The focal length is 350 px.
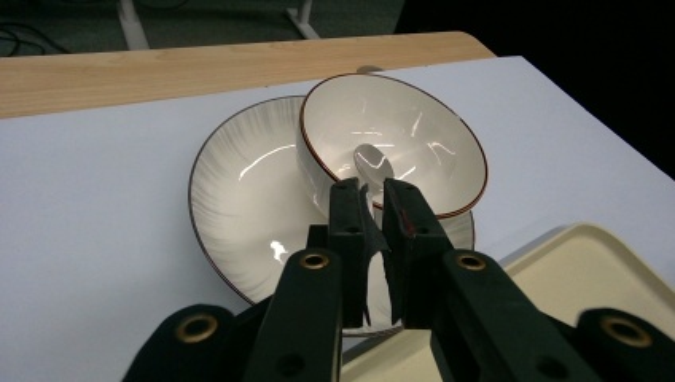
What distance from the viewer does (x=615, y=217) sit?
323mm

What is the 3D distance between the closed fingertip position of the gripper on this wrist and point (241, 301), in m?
0.115

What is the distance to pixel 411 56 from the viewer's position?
0.450 m

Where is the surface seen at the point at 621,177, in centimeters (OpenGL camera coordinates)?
(30.4, 1.5, -36.7)

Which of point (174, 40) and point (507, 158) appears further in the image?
point (174, 40)

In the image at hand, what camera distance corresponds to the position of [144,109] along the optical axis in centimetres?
25.8

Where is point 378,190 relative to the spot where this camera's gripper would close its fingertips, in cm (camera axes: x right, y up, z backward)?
(1.7, 0.8, -11.6)

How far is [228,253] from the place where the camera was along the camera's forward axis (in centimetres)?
18.9

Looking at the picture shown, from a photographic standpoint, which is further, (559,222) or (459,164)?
(559,222)

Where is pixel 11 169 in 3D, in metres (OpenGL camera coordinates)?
(-0.194, 0.013, -0.205)

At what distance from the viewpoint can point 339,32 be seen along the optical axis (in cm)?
178.5

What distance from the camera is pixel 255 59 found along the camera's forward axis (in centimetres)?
36.6

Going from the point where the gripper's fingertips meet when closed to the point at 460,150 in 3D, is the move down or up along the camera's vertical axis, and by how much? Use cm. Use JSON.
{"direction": "up", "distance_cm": 3.4}

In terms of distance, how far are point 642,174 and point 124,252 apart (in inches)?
19.64

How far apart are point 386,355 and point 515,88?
1.237ft

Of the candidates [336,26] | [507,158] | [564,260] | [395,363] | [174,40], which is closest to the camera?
[395,363]

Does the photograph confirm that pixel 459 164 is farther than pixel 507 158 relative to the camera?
No

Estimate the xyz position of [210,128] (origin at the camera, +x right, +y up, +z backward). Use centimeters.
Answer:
(-9.7, 4.8, -26.3)

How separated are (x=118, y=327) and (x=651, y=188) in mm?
494

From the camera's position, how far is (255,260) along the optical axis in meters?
0.199

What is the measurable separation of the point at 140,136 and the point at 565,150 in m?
0.407

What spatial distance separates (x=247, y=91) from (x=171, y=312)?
0.193 meters

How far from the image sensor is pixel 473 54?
1.641 feet

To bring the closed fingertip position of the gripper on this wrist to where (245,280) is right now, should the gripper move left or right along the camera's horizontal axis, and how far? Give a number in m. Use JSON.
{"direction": "left", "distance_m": 0.058}

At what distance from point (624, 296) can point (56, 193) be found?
1.308 ft

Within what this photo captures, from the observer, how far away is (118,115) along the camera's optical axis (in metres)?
0.248

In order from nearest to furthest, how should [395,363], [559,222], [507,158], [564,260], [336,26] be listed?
[395,363] < [564,260] < [559,222] < [507,158] < [336,26]
